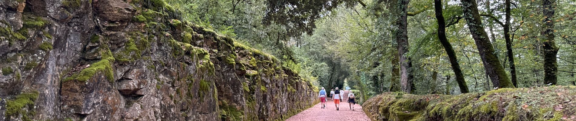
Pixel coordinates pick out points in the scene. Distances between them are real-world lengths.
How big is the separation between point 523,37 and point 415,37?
9.97 meters

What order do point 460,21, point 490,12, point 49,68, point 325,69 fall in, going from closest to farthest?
point 49,68, point 490,12, point 460,21, point 325,69

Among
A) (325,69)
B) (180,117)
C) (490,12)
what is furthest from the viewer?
(325,69)

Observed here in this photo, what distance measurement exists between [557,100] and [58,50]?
5.80 m

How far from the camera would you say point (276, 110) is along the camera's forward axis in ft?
40.8

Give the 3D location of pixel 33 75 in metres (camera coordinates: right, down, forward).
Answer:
(-2.68, 0.16, 3.29)

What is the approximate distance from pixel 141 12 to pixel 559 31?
975cm

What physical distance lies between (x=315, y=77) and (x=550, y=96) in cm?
3105

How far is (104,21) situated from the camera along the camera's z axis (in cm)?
445

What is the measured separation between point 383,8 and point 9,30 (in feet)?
34.7

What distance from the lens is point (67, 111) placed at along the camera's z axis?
362cm

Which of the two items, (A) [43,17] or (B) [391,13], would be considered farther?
(B) [391,13]

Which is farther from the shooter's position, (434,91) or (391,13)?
(434,91)

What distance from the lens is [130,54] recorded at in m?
4.49

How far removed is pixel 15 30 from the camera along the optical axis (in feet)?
10.5

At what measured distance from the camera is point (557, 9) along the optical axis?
24.7 feet

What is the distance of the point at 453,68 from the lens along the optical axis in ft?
27.7

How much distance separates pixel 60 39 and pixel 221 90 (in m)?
5.08

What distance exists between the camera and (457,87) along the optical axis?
2242 cm

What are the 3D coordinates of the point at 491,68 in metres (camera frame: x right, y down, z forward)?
(4.46, 0.17, 6.84)

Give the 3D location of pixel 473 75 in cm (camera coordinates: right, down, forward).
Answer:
(1036, 84, 1736)

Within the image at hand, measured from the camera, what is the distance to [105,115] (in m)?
3.95

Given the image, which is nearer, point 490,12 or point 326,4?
point 326,4
